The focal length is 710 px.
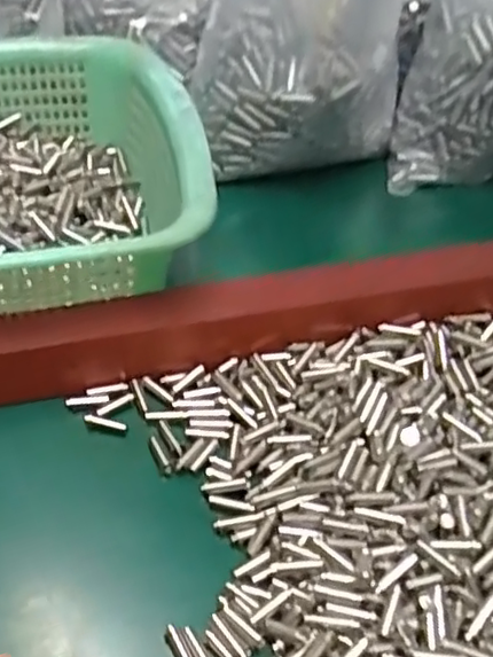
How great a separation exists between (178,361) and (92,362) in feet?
0.15

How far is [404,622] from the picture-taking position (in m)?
0.26

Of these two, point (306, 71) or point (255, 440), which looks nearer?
point (255, 440)

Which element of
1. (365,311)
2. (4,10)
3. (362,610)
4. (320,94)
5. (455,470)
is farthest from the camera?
(4,10)

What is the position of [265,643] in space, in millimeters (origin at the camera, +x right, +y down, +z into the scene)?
(8, 124, 265)

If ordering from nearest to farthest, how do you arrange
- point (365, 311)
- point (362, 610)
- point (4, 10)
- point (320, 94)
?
point (362, 610) < point (365, 311) < point (320, 94) < point (4, 10)

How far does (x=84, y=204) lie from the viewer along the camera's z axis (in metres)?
0.41

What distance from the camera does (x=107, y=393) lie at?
35.4cm

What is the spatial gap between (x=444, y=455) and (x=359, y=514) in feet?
0.18

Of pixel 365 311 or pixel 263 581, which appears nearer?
pixel 263 581

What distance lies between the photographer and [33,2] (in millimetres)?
577

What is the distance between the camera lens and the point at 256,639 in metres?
0.26

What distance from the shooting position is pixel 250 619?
0.27 m

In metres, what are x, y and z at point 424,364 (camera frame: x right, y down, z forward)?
(0.089, 0.021, 0.376)

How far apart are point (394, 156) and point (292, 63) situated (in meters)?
0.11

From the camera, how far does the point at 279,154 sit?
481 millimetres

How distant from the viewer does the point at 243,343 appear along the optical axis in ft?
1.23

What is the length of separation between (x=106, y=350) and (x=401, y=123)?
28.4 cm

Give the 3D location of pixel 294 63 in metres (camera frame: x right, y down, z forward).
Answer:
(0.025, -0.149, 0.447)

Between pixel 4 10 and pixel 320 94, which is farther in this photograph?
pixel 4 10

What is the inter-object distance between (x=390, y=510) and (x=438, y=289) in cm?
13.6

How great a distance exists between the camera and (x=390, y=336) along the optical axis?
0.39 metres

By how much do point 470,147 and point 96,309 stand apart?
10.82 inches
